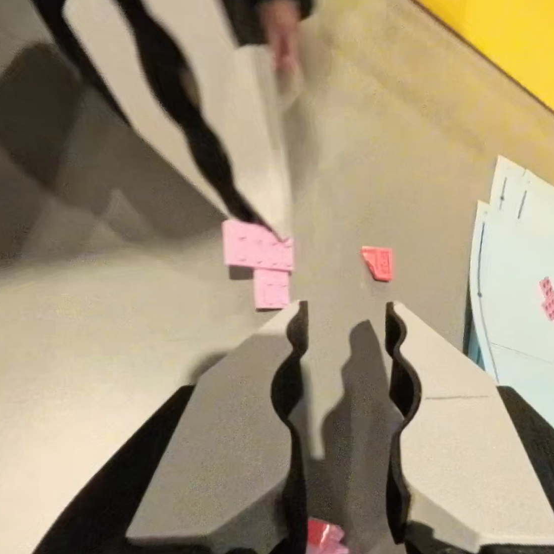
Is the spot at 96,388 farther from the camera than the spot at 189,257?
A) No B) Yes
A
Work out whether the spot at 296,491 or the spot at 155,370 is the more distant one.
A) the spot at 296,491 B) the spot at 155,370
B
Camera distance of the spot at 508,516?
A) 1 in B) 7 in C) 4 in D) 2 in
D
